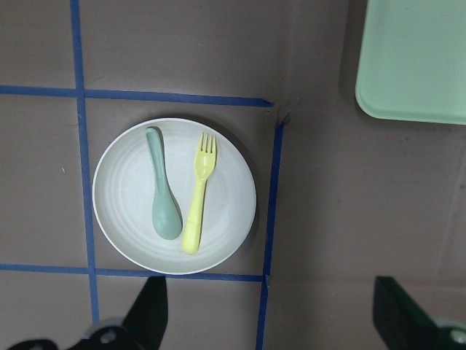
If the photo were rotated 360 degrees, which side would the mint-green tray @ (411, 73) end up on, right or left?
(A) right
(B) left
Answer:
(A)
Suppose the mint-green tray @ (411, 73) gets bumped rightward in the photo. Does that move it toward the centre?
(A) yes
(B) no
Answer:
(B)
